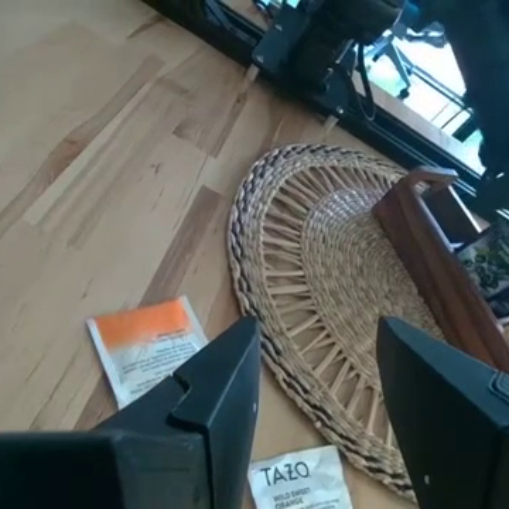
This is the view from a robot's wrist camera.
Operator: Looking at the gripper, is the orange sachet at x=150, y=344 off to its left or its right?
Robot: Left
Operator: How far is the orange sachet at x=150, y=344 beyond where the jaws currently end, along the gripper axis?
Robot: 5.4 in
